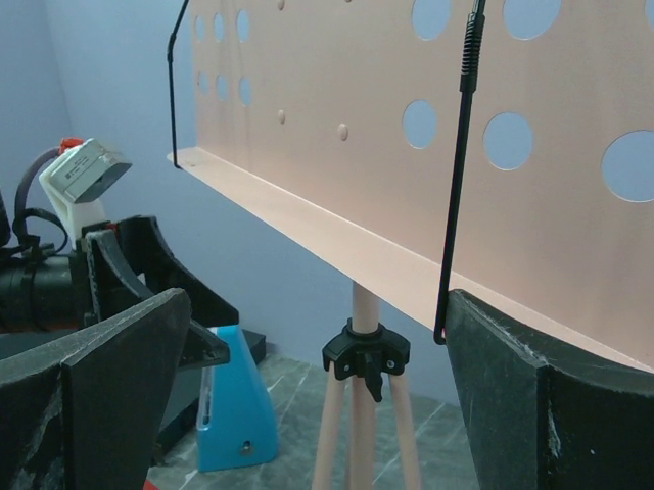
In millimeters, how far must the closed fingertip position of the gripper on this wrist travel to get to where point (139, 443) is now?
66

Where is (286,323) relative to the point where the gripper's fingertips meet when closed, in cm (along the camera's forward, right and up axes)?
(67.1, -7.0, -12.6)

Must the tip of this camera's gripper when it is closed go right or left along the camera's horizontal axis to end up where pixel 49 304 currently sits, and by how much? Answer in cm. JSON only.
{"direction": "left", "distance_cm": 19.1}

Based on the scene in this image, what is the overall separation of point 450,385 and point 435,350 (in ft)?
0.20

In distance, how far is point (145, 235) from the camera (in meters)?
0.38

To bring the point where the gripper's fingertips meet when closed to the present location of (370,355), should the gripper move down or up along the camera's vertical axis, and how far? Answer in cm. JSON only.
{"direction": "down", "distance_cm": 5.9}

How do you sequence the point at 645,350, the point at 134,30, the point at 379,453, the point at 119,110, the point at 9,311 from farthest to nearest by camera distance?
the point at 119,110 > the point at 134,30 > the point at 379,453 > the point at 9,311 > the point at 645,350

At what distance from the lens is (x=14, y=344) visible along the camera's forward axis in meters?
0.80

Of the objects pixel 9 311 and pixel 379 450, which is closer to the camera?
pixel 9 311

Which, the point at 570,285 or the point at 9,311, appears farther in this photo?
the point at 9,311

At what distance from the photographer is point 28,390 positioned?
0.07 metres

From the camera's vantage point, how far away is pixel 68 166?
29.5 cm

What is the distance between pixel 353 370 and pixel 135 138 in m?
0.73

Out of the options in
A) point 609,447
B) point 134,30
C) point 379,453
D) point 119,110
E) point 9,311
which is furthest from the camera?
point 119,110

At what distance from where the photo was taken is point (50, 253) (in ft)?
1.07

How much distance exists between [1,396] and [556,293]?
0.501ft

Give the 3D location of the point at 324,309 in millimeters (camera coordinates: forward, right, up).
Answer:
(774, -4, -113)

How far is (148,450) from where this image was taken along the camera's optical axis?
0.388ft

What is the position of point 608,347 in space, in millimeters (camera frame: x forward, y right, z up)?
(138, 89, -32)

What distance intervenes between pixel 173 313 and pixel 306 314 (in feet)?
2.19

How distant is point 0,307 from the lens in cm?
30.8

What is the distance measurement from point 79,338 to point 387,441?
61.7cm

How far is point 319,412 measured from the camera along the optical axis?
69.5cm

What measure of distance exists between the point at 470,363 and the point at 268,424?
0.54 metres

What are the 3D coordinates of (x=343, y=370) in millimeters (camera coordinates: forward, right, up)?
(309, 12, -87)

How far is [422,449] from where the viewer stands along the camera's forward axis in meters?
0.62
